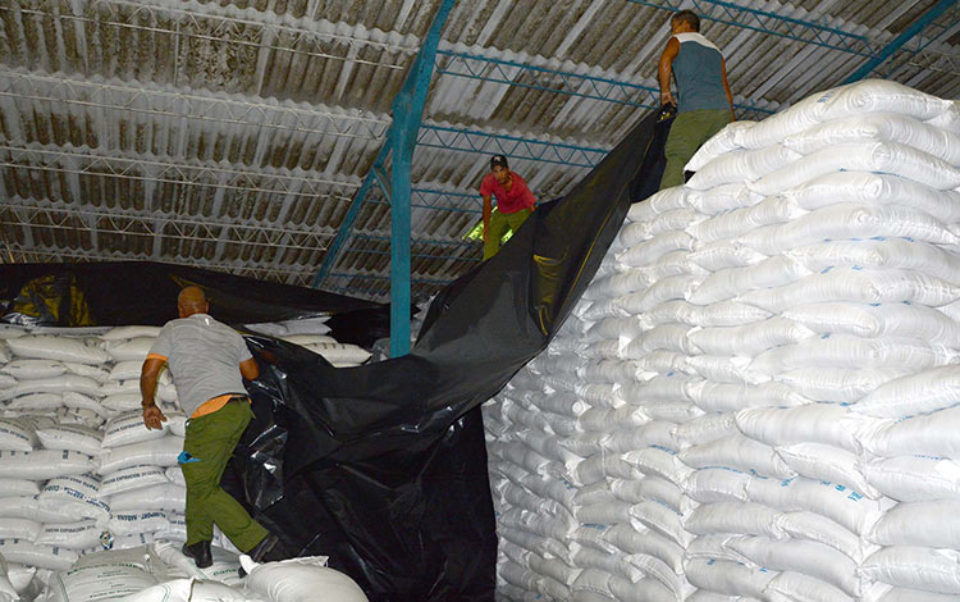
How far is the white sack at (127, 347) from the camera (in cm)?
502.3
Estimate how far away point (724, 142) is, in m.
3.443
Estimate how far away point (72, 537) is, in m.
4.266
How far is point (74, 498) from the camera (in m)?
4.340
